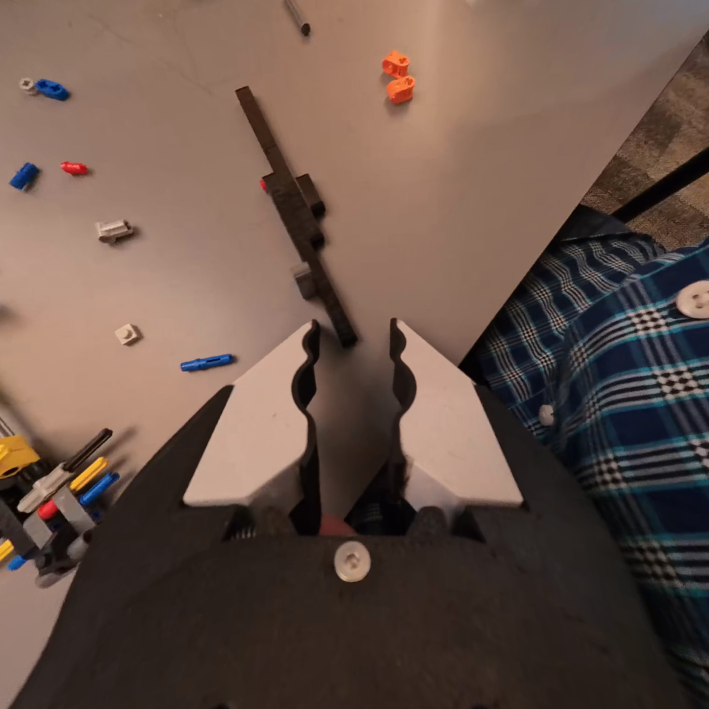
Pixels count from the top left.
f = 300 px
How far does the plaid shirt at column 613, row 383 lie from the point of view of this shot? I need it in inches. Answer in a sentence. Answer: Relative to the camera, the plaid shirt at column 613, row 383 sits at a depth of 3.8 inches.
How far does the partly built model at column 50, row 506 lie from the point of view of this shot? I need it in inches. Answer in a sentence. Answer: Relative to the camera, the partly built model at column 50, row 506 sits at a depth of 5.1 inches.
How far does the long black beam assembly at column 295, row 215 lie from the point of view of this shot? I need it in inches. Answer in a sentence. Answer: Relative to the camera, the long black beam assembly at column 295, row 215 sits at a depth of 6.1 inches.
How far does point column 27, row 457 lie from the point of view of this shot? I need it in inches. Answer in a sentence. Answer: Relative to the camera, point column 27, row 457 sits at a depth of 5.2 inches.
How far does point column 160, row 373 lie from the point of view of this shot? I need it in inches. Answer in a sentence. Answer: Relative to the camera, point column 160, row 373 sits at a depth of 5.9 inches.
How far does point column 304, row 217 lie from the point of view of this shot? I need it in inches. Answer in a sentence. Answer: Relative to the camera, point column 304, row 217 sits at a depth of 6.1 inches.
